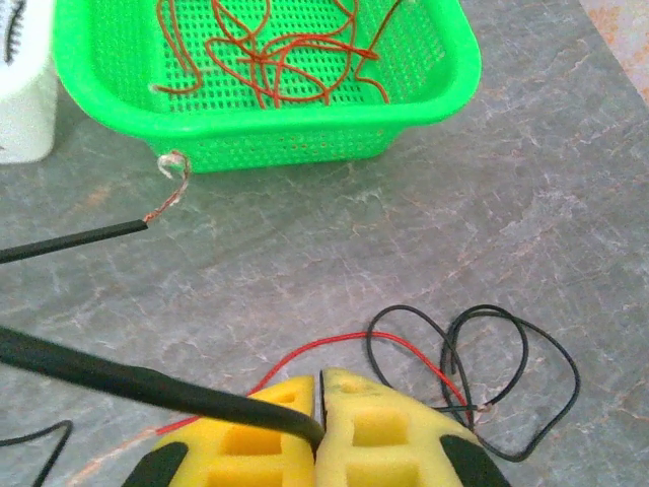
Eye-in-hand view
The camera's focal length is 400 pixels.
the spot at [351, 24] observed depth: 0.397 m
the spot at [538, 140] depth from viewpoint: 0.389 m
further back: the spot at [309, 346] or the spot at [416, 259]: the spot at [416, 259]
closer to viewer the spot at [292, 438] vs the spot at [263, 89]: the spot at [292, 438]
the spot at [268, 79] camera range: 0.352 m
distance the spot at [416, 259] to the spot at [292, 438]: 0.264 m
